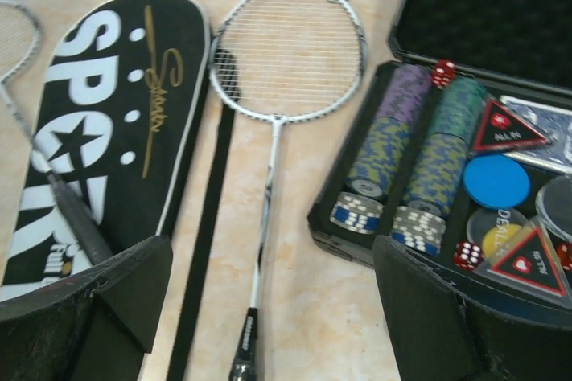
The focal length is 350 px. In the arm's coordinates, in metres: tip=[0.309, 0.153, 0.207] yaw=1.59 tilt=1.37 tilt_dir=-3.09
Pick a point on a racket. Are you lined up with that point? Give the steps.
Racket: pixel (294, 40)
Spot straight below the gripper: (307, 317)
Error right in the image ≈ 0.000 m
Error up in the image ≈ 0.356 m
Image right, in the arm's axes = (cos(yaw), sin(yaw)) = (cos(1.59), sin(1.59)) = (-0.019, 1.000)
Image up, in the arm's axes = (-sin(yaw), cos(yaw)) = (-1.000, -0.019)
Move = error right × image right + error up × image up = 0.000 × (-0.019, 1.000) + 0.356 × (-1.000, -0.019) = (-0.356, -0.007) m
Target = tip + move = (0.309, 0.153) + (-0.356, -0.007) = (-0.047, 0.146) m
Length of the move = √((-0.356)² + (-0.007)²) = 0.356 m
Lined up (within 0.02 m)? 0.356 ≥ 0.02, so no
